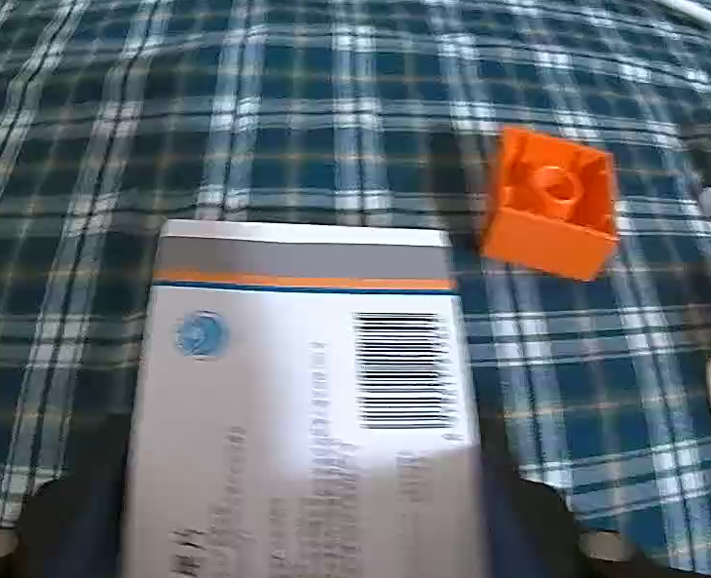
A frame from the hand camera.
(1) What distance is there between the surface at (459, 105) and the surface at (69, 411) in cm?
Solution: Approximately 14.8 cm.
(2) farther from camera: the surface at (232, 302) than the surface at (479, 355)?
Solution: no
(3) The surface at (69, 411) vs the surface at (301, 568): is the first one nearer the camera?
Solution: no
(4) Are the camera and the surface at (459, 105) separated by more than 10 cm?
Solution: yes
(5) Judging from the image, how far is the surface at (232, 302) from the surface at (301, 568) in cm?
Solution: My estimate is 5.4 cm.
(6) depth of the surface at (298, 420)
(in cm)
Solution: It's roughly 10.7 cm from the lens.
